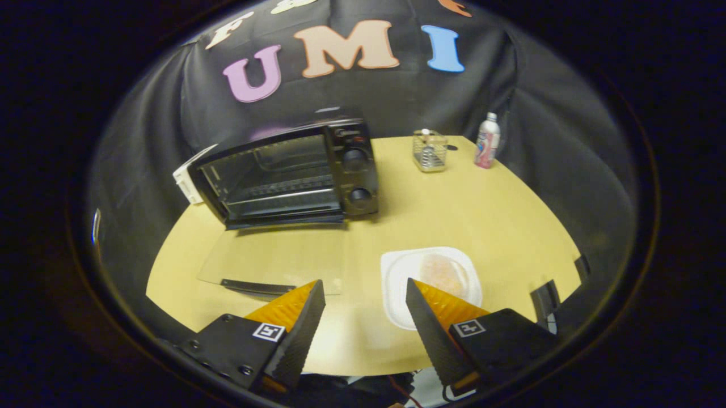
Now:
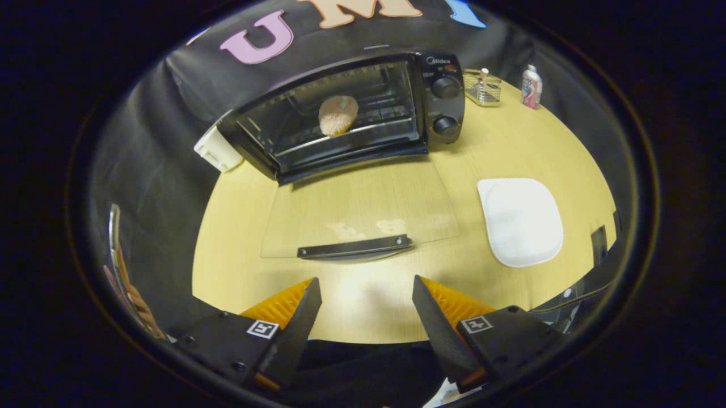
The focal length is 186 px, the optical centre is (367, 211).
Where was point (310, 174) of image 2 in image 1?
[250, 226]
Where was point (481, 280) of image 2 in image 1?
[371, 339]
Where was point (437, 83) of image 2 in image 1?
[346, 155]
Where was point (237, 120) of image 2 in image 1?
[202, 167]
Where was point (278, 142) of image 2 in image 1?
[233, 192]
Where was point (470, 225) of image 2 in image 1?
[368, 289]
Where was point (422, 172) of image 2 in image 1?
[337, 240]
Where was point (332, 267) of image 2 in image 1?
[249, 301]
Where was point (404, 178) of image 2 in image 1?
[320, 242]
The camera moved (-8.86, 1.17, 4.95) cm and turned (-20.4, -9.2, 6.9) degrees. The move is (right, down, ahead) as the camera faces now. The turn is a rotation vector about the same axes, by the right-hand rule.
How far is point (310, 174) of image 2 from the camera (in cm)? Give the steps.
Same point in image 1: (250, 226)
Lens distortion: too large to triangulate
Estimated depth ≈ 29.4 cm
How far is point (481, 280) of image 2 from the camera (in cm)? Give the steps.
Same point in image 1: (371, 339)
Lens distortion: too large to triangulate
Estimated depth ≈ 19.4 cm
